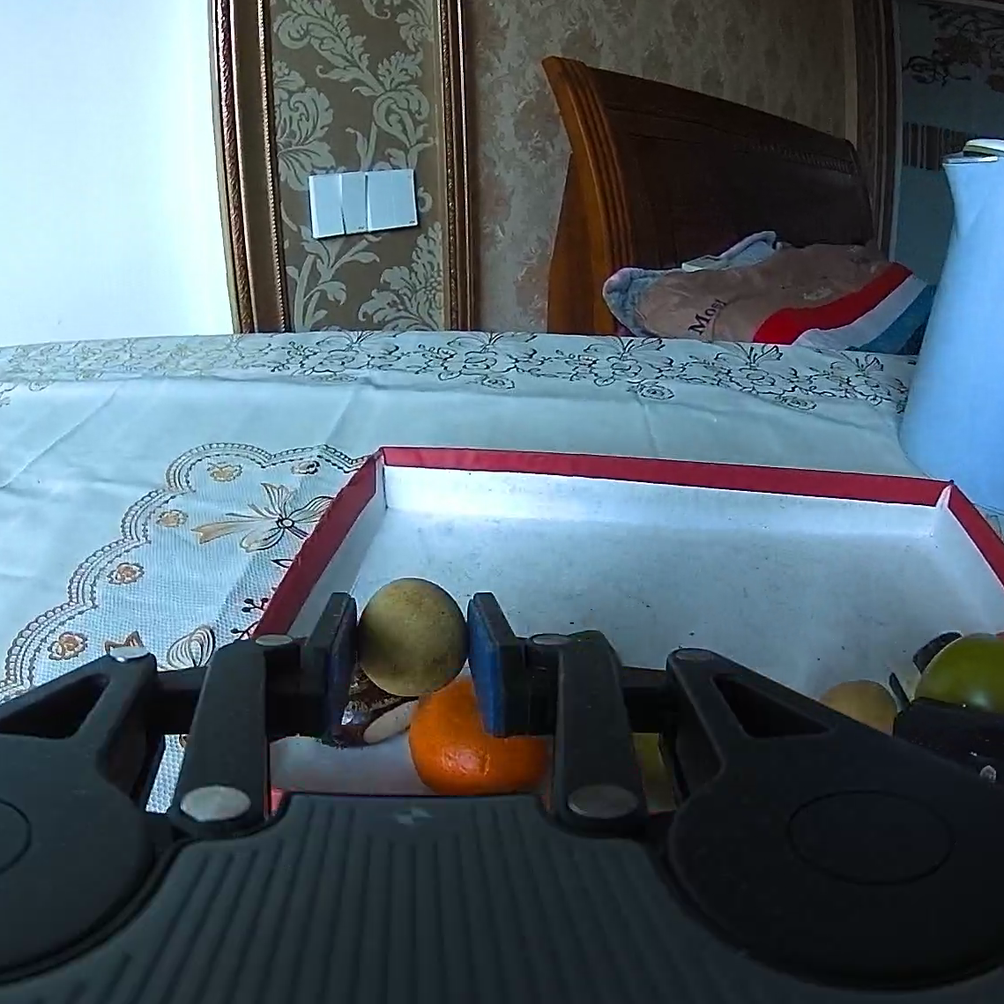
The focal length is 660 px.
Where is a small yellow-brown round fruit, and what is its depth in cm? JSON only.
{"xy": [410, 626], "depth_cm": 14.0}
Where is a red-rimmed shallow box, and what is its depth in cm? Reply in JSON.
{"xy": [816, 578], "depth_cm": 26.1}
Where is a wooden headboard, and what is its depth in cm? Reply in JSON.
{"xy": [674, 172], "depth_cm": 122.5}
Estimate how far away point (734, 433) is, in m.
0.404
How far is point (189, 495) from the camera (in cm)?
35.8
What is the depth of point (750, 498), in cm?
29.4
